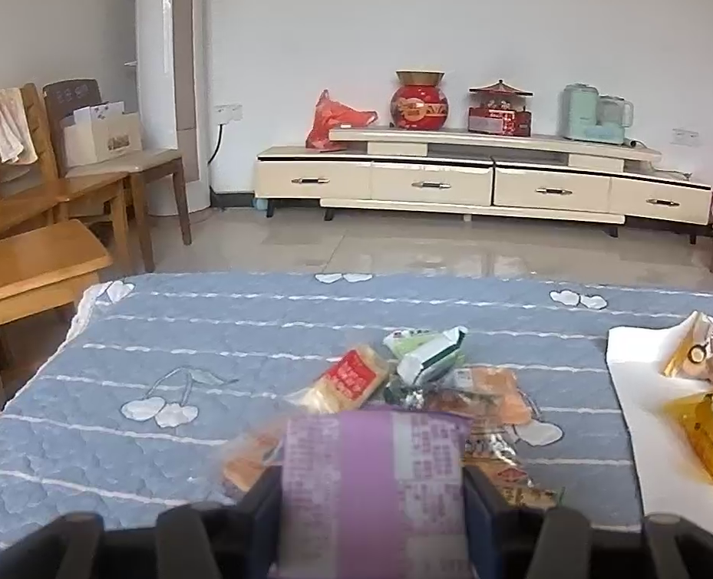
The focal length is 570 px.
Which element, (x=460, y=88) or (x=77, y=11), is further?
(x=460, y=88)

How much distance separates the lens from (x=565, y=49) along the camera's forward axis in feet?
7.754

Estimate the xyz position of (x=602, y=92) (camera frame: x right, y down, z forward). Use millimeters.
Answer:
(1125, -942, 2402)

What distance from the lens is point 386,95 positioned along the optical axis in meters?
2.574

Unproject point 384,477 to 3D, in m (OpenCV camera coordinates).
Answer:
(0.007, 0.045, 0.135)

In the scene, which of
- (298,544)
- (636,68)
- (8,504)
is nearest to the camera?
(298,544)

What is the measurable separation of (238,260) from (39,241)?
1087 mm

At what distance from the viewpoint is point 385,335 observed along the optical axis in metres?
0.530

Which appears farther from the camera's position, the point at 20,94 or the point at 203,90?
the point at 203,90

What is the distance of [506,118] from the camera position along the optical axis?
7.898 ft

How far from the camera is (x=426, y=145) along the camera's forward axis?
2.488m

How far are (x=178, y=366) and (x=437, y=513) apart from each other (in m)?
0.392

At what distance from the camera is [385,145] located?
2.513m

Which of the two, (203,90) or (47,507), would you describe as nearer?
(47,507)

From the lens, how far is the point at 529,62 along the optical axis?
2412mm

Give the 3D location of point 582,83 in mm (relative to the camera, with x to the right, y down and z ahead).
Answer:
(1026, -976, 2403)

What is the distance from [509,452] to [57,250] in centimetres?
98.3

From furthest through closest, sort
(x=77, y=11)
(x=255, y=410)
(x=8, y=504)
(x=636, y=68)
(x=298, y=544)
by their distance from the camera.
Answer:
(x=636, y=68)
(x=77, y=11)
(x=255, y=410)
(x=8, y=504)
(x=298, y=544)

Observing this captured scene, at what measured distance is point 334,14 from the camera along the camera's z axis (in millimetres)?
2458

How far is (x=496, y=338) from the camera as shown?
0.520m

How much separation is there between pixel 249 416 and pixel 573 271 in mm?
1865

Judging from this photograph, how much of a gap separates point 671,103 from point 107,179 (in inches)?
95.98

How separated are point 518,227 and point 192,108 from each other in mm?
1613
